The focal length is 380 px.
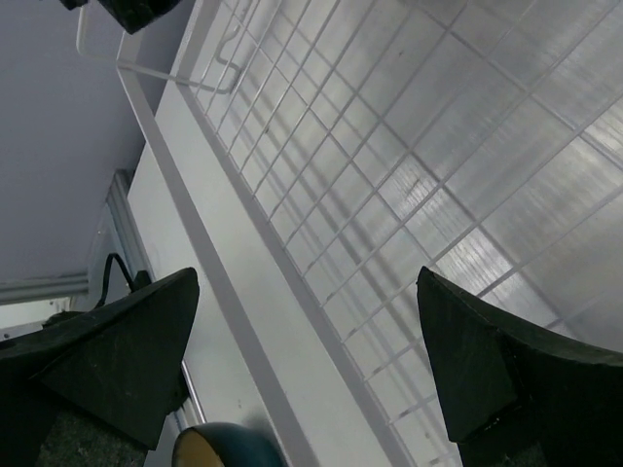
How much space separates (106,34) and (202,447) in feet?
1.638

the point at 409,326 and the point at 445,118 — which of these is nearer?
the point at 445,118

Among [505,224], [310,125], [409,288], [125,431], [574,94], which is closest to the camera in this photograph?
[125,431]

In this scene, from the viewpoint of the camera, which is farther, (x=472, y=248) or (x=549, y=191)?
(x=472, y=248)

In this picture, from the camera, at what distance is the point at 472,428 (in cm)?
9.5

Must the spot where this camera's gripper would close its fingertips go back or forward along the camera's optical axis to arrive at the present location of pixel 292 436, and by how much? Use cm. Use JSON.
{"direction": "forward", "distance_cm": 3.4}

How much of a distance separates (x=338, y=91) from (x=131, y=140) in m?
0.456

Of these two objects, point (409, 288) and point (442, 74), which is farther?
point (409, 288)

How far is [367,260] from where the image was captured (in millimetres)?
275

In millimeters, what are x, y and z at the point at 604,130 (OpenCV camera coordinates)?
(132, -47, 175)

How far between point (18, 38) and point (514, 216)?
556 millimetres

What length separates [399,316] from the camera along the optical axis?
0.258 m

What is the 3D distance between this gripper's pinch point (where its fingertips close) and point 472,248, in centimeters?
11.9

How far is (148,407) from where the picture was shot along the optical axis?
10.8 centimetres

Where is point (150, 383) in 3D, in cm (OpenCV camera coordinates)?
(-4.8, 4.4, 10.9)

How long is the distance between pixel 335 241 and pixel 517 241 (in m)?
0.133

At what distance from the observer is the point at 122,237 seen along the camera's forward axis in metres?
0.622

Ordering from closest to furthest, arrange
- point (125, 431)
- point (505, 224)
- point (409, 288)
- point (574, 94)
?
point (125, 431)
point (574, 94)
point (505, 224)
point (409, 288)

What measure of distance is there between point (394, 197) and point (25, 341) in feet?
0.710

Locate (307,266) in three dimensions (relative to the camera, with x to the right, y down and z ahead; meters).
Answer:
(-0.010, 0.029, 0.322)

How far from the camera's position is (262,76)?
1.175ft

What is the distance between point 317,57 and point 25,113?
1.445ft

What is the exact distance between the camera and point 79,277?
0.787 metres

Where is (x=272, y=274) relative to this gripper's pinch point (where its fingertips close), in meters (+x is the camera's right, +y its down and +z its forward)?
(-0.039, 0.022, 0.207)

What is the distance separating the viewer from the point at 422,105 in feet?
0.792

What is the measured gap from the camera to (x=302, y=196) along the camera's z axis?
0.323 meters

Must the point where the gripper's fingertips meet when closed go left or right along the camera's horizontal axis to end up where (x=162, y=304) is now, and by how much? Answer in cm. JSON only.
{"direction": "left", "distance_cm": 4.3}
